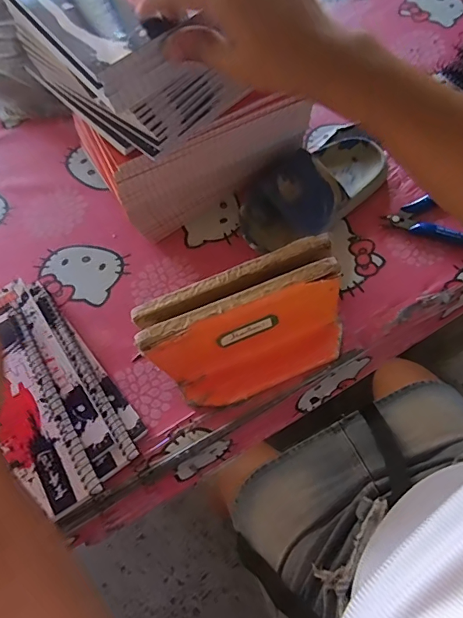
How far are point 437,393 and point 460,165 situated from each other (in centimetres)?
43.5

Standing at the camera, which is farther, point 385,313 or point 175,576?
point 175,576

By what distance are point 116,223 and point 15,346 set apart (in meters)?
0.160

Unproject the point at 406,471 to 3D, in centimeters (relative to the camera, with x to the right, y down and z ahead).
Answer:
(19.3, 17.9, 46.3)

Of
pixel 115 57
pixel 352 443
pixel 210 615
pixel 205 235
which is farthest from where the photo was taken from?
pixel 210 615

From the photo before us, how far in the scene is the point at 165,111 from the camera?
14.13 inches

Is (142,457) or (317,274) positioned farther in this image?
(142,457)

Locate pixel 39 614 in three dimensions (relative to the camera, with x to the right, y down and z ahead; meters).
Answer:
(-0.112, 0.183, 0.285)

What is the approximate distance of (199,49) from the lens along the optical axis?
0.984 feet

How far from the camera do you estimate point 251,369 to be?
38.8 cm

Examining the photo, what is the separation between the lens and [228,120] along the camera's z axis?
0.399 metres

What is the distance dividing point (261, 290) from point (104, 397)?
0.614 feet

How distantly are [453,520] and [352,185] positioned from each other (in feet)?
1.129

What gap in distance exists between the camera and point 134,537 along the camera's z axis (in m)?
1.174

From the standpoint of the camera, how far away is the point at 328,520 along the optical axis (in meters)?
0.509

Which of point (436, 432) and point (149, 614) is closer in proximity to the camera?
point (436, 432)

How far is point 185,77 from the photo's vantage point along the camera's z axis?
35.7 cm

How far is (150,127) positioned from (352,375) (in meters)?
0.295

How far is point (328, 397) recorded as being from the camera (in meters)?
0.459

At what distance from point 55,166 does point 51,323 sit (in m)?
0.205

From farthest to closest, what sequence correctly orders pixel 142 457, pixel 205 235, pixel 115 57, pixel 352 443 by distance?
pixel 352 443, pixel 205 235, pixel 142 457, pixel 115 57

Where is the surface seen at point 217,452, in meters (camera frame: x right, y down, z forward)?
(-0.010, 0.140, 0.439)

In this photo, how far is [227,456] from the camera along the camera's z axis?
0.447 metres
